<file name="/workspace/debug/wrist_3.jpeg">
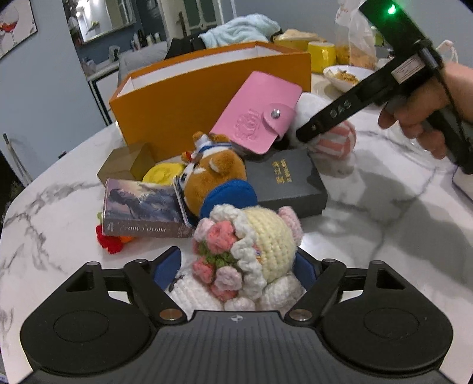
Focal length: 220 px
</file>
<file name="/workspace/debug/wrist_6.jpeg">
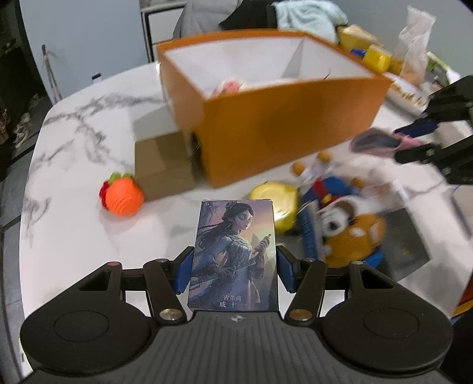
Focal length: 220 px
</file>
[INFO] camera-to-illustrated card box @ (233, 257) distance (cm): 13
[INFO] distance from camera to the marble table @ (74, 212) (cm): 23
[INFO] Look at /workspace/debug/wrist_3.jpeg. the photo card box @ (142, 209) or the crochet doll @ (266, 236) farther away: photo card box
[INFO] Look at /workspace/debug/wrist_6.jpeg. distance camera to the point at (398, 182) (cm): 27
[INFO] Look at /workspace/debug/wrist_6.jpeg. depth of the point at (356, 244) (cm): 16
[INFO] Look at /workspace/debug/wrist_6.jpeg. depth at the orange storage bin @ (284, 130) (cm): 22
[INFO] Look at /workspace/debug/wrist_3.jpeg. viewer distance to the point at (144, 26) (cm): 163
